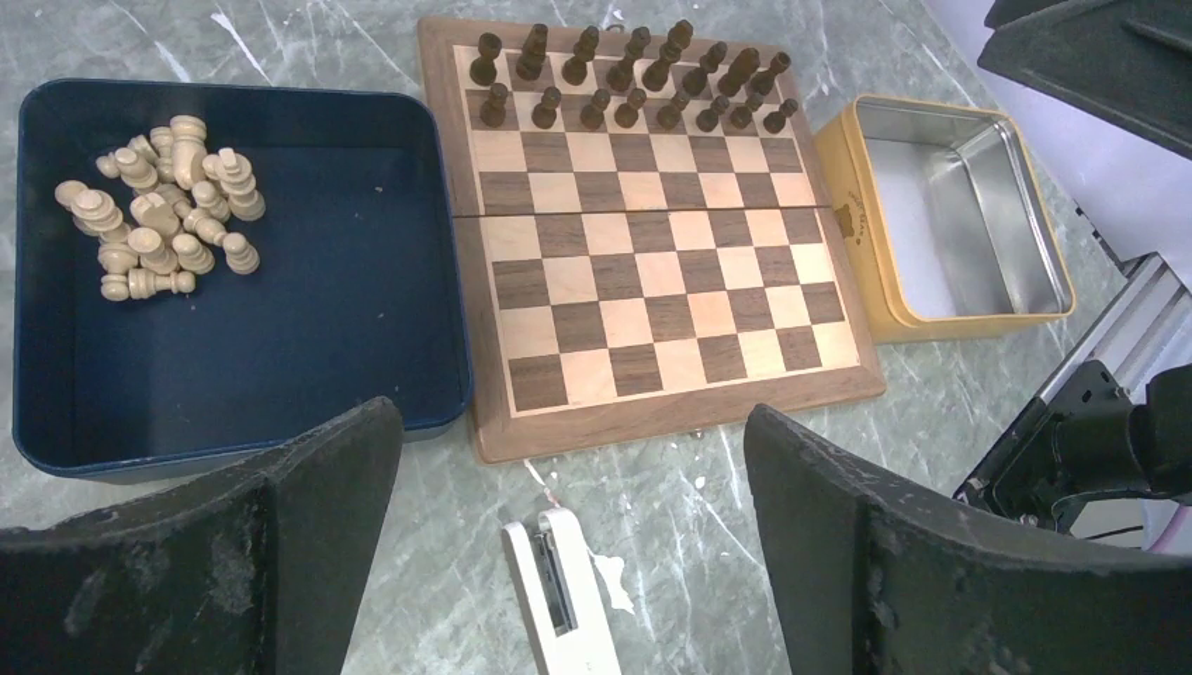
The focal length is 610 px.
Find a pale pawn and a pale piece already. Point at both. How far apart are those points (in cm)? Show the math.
Pale pawn: pixel (196, 259), depth ≈ 31.2 cm
Pale piece already: pixel (159, 259), depth ≈ 30.1 cm
Gap across the image ≈ 1.2 cm
Depth gap = 31.2 - 30.1 = 1.1 cm
Straight-line distance = sqrt(gap across the image^2 + depth gap^2) = sqrt(1.2^2 + 1.1^2) = 1.6 cm
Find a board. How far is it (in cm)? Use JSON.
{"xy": [664, 303], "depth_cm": 38.6}
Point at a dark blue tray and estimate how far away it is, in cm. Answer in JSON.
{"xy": [167, 383], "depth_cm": 30.6}
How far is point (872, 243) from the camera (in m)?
0.434
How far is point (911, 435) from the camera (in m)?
0.455
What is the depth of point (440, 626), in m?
0.319
